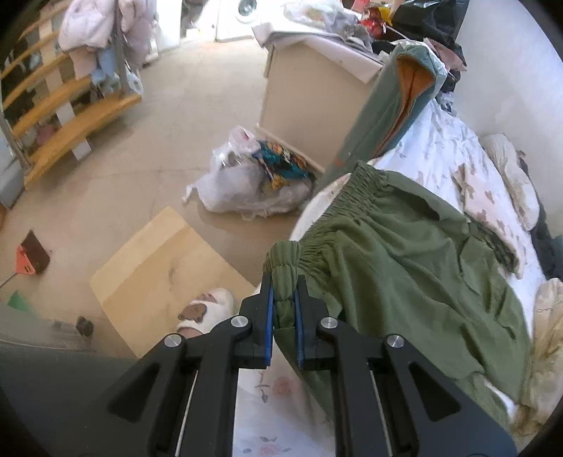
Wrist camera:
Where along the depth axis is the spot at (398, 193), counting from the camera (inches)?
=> about 11in
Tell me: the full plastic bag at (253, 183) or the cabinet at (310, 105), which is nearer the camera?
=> the cabinet
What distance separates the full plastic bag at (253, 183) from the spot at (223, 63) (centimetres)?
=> about 137cm
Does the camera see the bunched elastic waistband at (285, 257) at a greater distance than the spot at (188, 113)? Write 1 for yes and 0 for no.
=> 0
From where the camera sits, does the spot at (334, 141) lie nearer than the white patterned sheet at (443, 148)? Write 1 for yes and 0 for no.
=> 0
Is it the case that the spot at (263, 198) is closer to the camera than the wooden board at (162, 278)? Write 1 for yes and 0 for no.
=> 0
